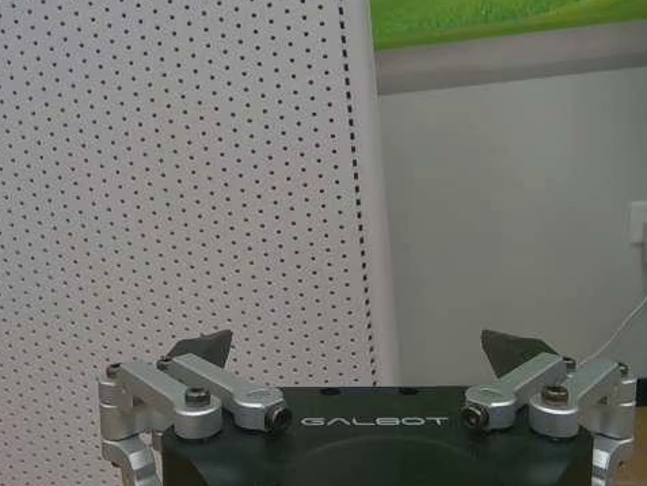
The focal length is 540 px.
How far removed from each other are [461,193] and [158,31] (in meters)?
0.701

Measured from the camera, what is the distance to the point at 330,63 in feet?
1.748

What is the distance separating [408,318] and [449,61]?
527 millimetres

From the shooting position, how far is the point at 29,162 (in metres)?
0.591

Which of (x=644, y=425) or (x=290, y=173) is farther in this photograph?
(x=644, y=425)

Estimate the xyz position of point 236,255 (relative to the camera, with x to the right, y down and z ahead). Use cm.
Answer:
(-9.5, 1.4, 59.2)

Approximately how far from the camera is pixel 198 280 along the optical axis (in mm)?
602

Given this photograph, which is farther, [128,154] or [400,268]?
[400,268]

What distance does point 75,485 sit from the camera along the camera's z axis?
0.693m

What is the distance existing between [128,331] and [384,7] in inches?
29.45

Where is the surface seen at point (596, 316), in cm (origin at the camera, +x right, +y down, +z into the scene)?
(56.0, 15.2, 109.6)

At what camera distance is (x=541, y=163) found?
40.78 inches

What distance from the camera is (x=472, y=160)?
105.0cm

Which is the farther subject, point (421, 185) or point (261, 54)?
point (421, 185)

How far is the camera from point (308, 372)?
61.5cm

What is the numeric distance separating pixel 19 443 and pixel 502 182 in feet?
2.966

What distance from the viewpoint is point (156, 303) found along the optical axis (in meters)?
0.614

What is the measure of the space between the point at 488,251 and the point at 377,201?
585mm

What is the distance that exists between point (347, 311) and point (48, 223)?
0.352 metres

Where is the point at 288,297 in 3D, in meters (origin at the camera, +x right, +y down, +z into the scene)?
(-0.039, 0.060, 0.596)

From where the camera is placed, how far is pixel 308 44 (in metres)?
0.530
